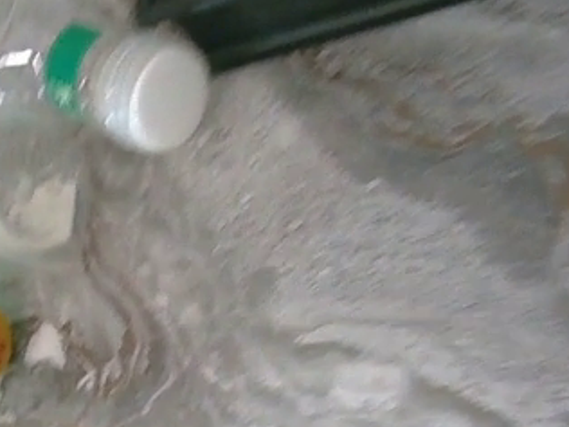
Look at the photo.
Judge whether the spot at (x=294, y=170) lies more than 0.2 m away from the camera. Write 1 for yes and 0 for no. 1
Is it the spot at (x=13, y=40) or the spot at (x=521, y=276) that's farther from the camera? spot at (x=13, y=40)
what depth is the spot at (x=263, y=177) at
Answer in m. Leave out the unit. 0.253
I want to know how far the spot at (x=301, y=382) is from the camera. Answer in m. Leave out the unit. 0.225
